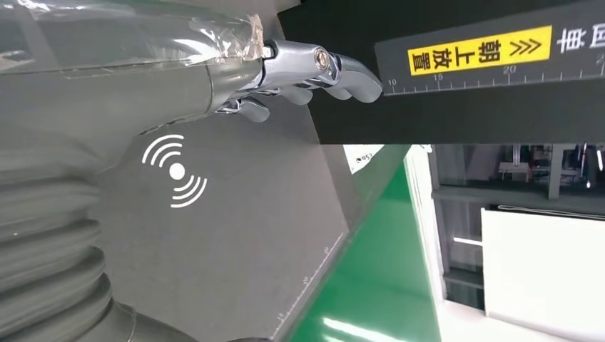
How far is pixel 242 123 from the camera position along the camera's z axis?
0.860 ft

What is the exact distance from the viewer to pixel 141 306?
196mm
